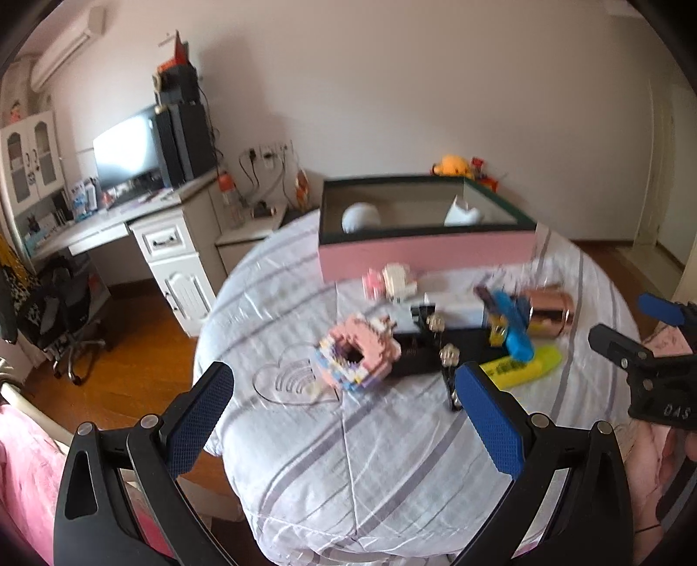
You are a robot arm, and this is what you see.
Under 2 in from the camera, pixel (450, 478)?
No
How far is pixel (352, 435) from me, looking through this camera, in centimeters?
Approximately 15.8 cm
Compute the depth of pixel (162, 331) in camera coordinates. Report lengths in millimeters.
Approximately 1284 mm
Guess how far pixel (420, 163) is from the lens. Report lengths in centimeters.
Approximately 129.5 cm
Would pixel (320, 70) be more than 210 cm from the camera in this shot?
No
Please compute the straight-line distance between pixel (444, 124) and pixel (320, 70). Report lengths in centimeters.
Approximately 69.4 cm
